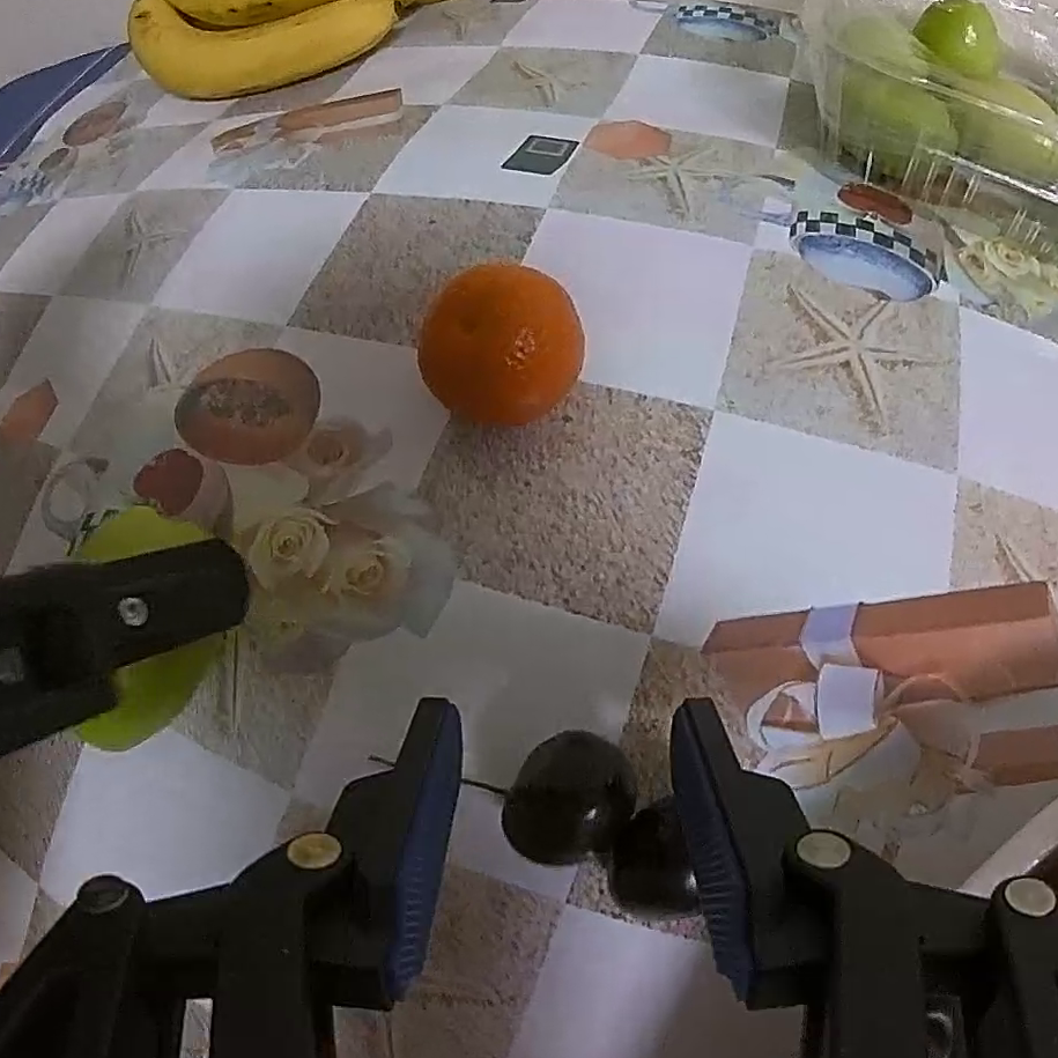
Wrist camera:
is the orange seen at (502, 334) over 0.9 inches wide yes
Let me check the distance from the green fruit seen at (155, 689) to the orange seen at (502, 334). (in inches) 4.3
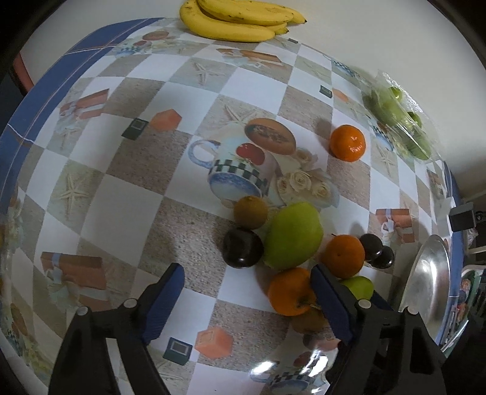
is the dark fruit seen at (242, 246) over 2 inches wide no
Let me check the distance from the large green fruit seen at (296, 233) to the dark fruit seen at (242, 246). (in inches) 1.5
